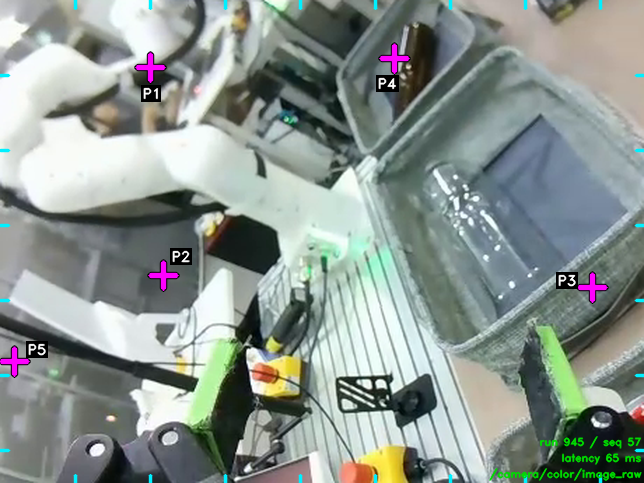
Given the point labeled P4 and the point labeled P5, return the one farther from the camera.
The point labeled P5.
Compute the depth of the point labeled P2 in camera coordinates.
4.33 m.
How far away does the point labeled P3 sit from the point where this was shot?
0.34 m.
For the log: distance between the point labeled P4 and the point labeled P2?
3.85 m.
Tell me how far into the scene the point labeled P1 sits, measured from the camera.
0.97 m.
